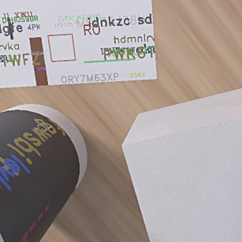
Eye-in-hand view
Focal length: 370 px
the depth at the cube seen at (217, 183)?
11.9 cm
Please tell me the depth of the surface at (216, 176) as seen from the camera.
11.9 cm
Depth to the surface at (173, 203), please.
12.3 cm
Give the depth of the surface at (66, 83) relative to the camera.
17.6 cm
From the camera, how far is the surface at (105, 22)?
16.7 cm
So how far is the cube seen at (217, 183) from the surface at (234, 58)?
6.8 cm
